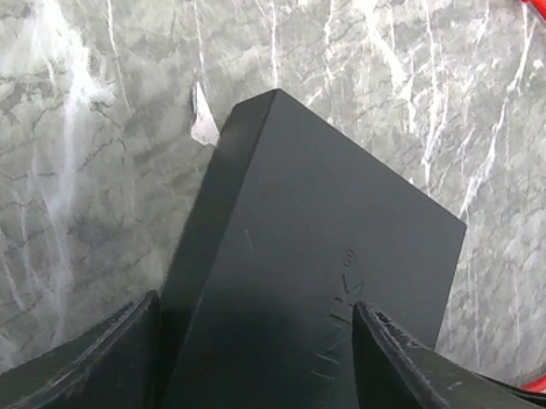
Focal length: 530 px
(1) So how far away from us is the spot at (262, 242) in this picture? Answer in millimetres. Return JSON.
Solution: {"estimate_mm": 150}
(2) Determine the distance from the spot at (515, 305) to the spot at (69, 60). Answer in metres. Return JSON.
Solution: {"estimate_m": 0.230}
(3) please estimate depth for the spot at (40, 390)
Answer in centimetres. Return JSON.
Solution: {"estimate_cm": 8.1}
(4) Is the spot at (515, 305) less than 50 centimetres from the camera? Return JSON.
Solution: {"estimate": true}
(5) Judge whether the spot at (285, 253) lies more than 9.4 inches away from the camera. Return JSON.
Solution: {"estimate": false}
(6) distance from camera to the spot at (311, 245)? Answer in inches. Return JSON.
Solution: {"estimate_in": 6.3}
